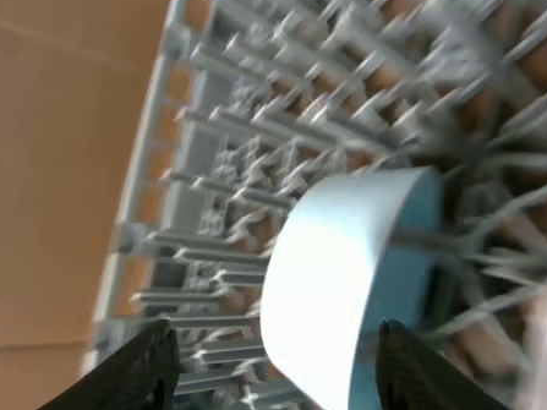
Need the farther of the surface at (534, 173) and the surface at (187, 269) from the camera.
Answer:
The surface at (187, 269)
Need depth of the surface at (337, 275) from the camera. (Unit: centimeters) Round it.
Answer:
14cm
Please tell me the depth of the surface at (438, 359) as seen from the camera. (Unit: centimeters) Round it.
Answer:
7cm
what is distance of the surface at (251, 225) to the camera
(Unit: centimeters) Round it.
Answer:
37cm
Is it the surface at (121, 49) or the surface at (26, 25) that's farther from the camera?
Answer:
The surface at (121, 49)
